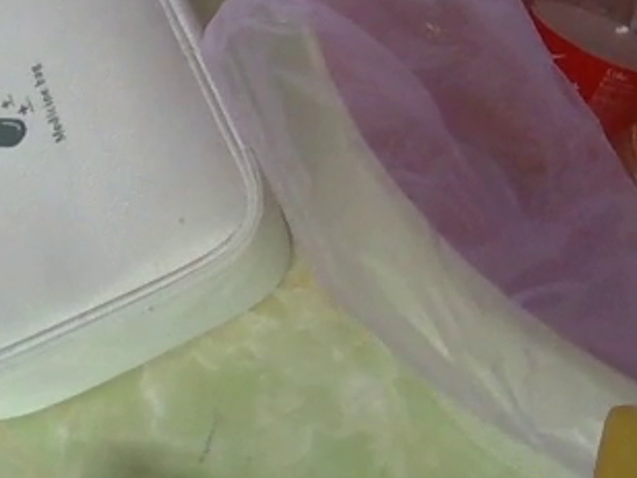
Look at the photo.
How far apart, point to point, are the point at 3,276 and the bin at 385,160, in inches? 11
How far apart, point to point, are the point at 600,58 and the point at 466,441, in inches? 8
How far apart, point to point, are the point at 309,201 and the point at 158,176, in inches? 9
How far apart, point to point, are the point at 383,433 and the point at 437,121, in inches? 11
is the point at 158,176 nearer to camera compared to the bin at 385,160 no
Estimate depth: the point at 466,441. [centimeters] 44
